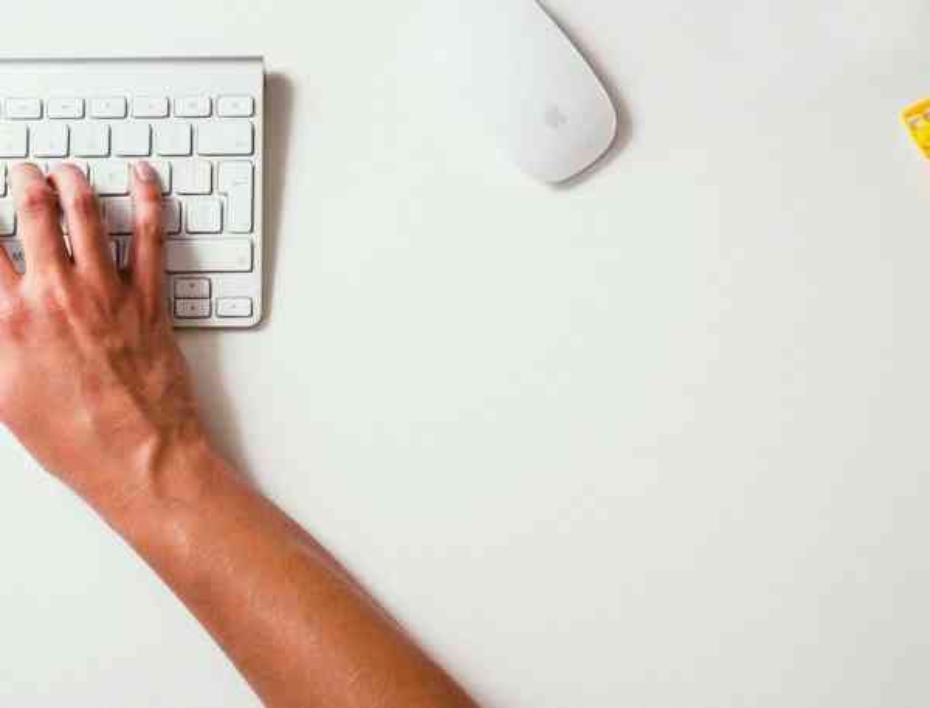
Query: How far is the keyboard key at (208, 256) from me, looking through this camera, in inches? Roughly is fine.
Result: 26 inches
